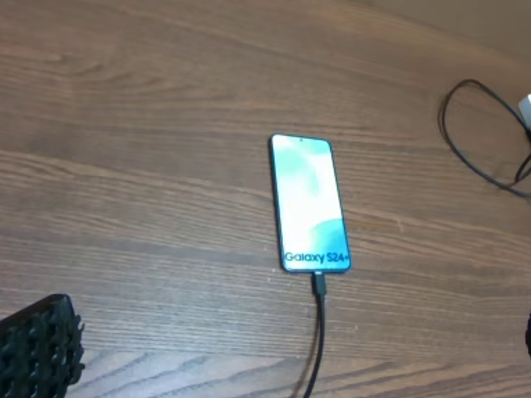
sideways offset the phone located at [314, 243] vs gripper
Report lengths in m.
Looks like 0.019 m to the right.

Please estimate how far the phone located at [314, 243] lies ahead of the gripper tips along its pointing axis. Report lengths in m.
0.303 m ahead.

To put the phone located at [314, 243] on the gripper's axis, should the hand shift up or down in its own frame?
It's down.

